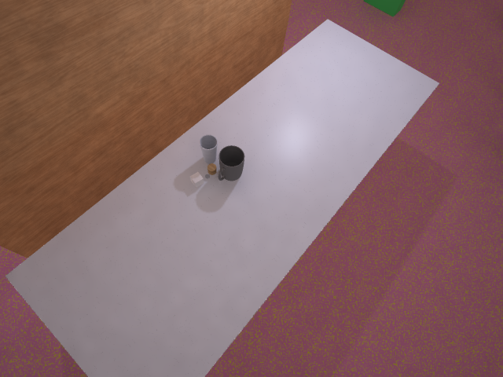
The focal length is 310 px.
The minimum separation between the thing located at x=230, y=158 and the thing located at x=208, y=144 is 23mm.
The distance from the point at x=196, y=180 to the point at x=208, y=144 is 149mm.
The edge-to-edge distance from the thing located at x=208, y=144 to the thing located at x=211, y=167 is 15mm.
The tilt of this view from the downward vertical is 27 deg.
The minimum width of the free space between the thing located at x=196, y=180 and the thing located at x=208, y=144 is 62mm.
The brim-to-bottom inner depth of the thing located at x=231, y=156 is 103mm.
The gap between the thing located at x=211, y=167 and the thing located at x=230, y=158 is 13mm.
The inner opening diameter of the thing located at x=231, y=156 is 86mm.
